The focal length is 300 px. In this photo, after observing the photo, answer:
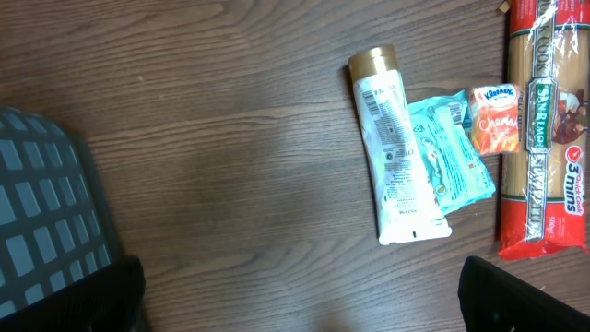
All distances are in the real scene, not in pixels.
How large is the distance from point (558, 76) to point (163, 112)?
42.3 cm

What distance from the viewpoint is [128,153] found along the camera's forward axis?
33.8 centimetres

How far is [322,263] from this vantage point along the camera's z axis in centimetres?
35.4

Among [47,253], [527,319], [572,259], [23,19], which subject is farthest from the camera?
[572,259]

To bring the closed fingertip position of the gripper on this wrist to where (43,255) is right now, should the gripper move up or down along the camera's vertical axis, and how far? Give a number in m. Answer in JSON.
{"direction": "down", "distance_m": 0.032}

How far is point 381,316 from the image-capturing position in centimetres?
36.1

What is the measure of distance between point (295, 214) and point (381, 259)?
11.6 cm

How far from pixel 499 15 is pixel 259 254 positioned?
38.7 cm

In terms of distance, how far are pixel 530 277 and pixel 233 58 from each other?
43.7 centimetres

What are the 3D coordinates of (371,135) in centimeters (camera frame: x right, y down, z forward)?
(7.9, -3.3, 31.3)

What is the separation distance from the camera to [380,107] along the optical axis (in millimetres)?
295

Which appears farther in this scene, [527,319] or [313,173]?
[313,173]

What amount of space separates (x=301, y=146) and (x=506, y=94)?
223 millimetres

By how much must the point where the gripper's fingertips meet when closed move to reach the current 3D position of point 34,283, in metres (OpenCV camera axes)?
(-0.177, 0.046, 0.106)

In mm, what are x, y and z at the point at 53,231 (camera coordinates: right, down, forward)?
(-190, 51, 232)

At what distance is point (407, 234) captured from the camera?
0.327 metres

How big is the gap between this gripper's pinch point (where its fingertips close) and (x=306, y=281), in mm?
280

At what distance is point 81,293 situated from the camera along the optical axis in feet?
0.225

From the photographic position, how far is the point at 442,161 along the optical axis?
31.7cm

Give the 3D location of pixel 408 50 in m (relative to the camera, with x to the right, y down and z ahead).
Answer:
(0.127, -0.132, 0.336)

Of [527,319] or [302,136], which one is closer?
[527,319]

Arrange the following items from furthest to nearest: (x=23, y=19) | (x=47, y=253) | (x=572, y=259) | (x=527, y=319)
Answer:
(x=572, y=259) > (x=23, y=19) > (x=47, y=253) > (x=527, y=319)

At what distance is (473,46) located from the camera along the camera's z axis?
0.338 meters

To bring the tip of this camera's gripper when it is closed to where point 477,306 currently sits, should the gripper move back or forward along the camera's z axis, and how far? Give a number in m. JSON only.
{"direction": "back", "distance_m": 0.017}

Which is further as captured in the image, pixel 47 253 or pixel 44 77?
pixel 44 77

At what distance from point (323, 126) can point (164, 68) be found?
0.618 ft

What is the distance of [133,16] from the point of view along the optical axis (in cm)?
32.6
